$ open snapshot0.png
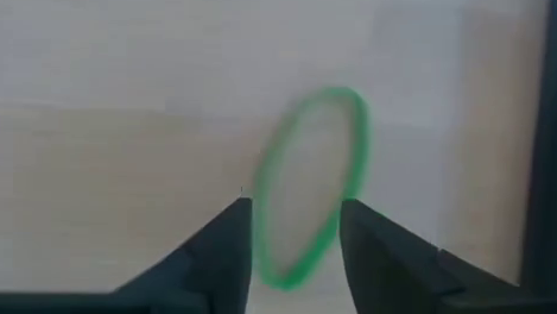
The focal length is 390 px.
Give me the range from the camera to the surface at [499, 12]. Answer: 15.6cm
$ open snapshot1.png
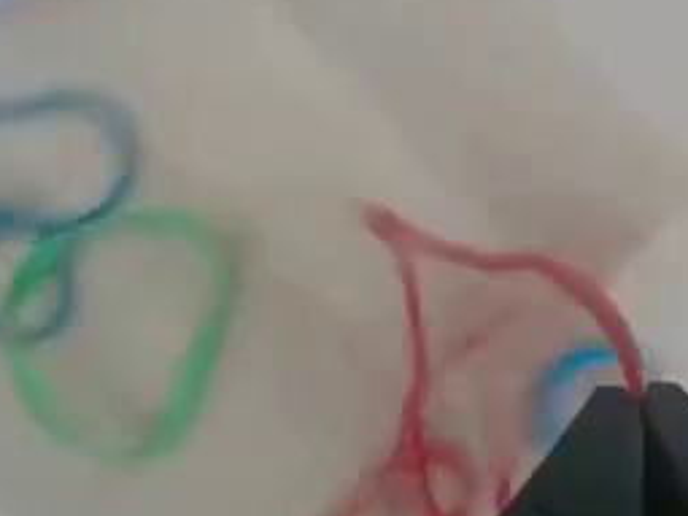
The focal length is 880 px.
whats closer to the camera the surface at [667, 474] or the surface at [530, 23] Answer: the surface at [667, 474]
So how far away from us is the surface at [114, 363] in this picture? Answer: 23.1cm
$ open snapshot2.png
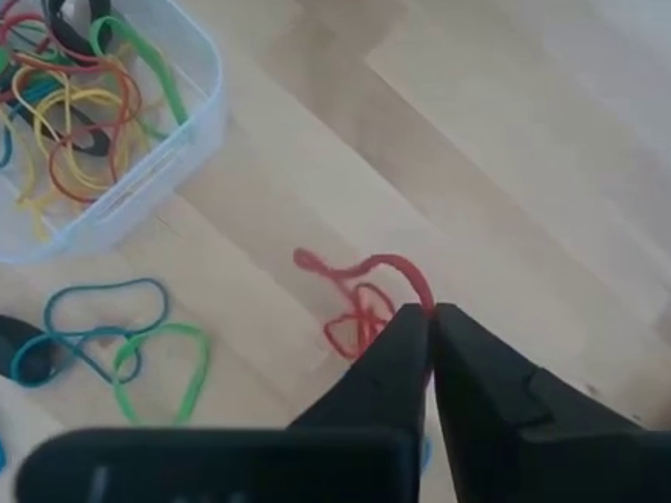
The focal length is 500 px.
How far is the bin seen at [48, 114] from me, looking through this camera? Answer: 28.4cm
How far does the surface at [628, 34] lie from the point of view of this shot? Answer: 33.3cm
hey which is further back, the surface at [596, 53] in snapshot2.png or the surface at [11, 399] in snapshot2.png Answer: the surface at [596, 53] in snapshot2.png
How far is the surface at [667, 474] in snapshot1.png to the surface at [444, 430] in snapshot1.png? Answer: 15.5cm
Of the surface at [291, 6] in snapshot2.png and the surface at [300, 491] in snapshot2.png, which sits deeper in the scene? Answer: the surface at [291, 6] in snapshot2.png
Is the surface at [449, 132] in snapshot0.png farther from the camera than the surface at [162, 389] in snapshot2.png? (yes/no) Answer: no
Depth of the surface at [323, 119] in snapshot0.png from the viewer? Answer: 13.8cm
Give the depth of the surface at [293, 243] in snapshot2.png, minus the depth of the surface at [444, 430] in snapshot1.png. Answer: 7.8cm
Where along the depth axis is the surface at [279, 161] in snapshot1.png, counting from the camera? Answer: 22.4cm
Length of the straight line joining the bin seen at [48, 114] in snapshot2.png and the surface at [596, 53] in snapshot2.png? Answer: 34.7cm
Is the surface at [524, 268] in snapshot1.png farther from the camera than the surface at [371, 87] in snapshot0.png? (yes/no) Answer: yes
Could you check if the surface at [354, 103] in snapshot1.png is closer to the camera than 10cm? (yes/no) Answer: no
